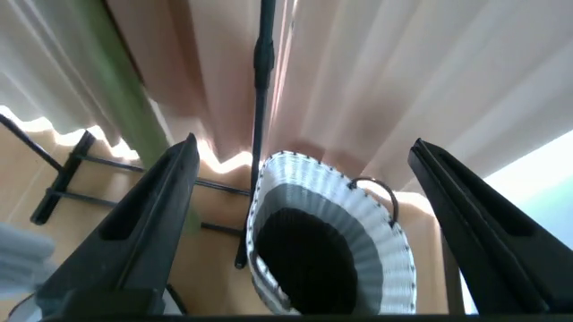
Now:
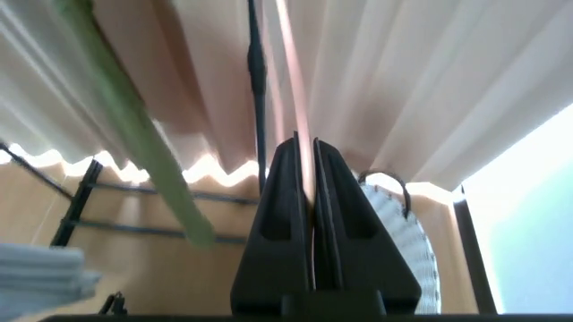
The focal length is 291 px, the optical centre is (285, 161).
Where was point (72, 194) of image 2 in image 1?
[61, 164]
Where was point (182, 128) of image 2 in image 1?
[179, 111]
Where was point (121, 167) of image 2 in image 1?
[113, 143]
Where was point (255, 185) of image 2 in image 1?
[247, 176]
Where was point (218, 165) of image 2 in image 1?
[211, 152]
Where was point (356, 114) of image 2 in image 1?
[356, 119]
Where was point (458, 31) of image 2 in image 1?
[468, 50]
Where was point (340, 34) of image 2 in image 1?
[350, 38]
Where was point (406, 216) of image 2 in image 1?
[391, 225]
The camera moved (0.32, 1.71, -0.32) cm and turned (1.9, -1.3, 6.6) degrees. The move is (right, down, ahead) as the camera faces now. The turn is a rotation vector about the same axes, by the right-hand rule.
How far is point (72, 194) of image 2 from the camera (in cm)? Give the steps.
Same point in image 1: (61, 164)
Lens distortion: small
With the camera's turn undone = (61, 164) rotated by (-1.9, 1.3, -6.6) degrees = (73, 198)
Disparity in y = 198 − 194 = 4 px, too small to triangulate
Depth by eye ≈ 106.9 cm
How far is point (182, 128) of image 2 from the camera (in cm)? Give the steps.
Same point in image 1: (179, 111)
Lens distortion: small
With the camera's turn undone = (179, 111) rotated by (-1.9, 1.3, -6.6) degrees = (182, 133)
Disparity in y = 133 − 128 = 5 px, too small to triangulate
Depth by eye ≈ 97.7 cm
